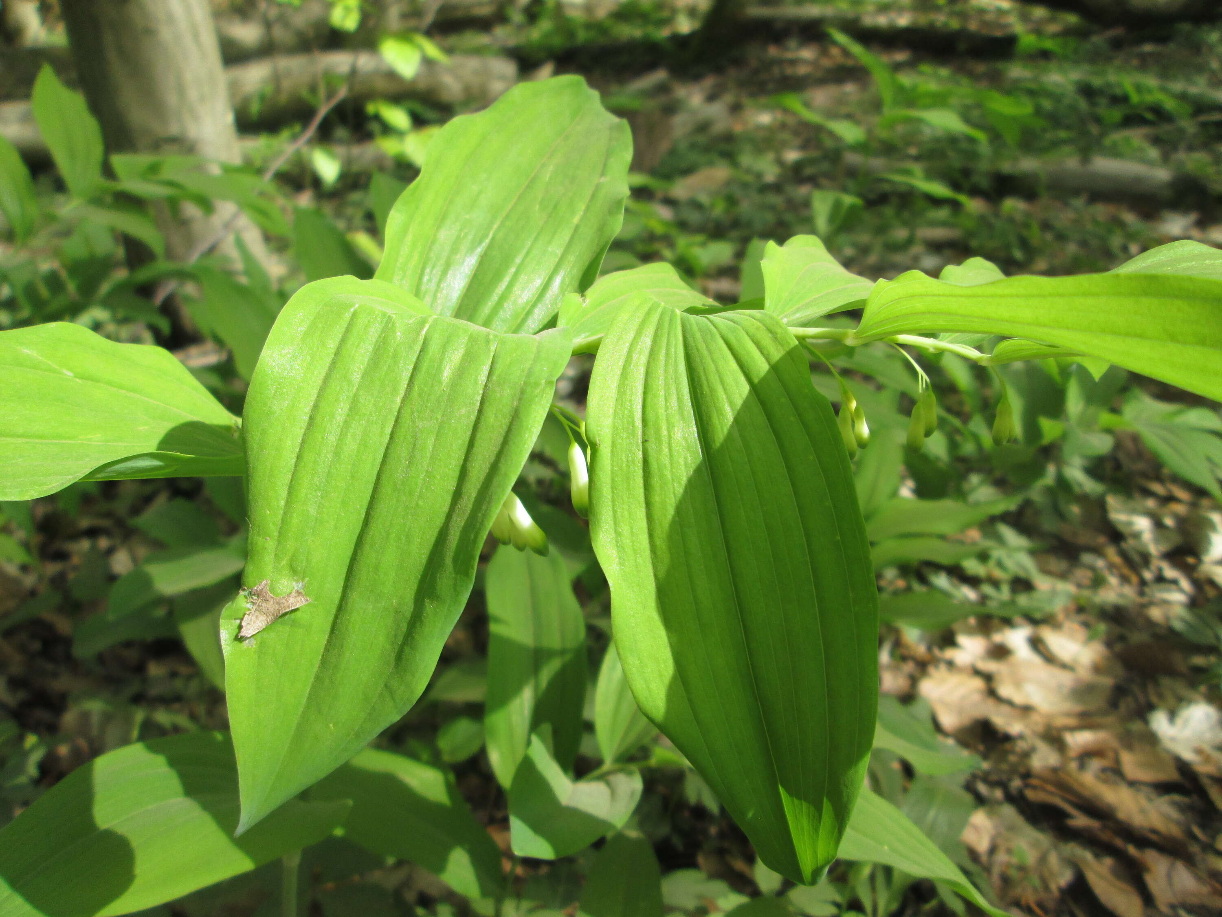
Input: Guess how far the broad pleated leaf at x=738, y=569 is from the lens. Report lengths in cm. A rough figure will do. Format: JSON
Output: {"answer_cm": 15}
Input: What's the depth of the point at x=610, y=498 in this frame? Report lengths in cm. A rough figure will do. Format: JSON
Output: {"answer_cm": 14}
Input: Which is closer to the camera if you compare the point at x=475, y=274 and the point at x=317, y=486? Format: JSON
Output: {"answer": "point at x=317, y=486"}
Input: does the point at x=358, y=609 exceed 20cm in distance from the camera
Format: JSON
Output: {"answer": false}
Input: Tell me how far it is between the point at x=358, y=609 and the broad pleated leaf at x=738, y=569. Report lengths in cm. A rough figure will do. Format: JSON
Output: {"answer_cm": 7}
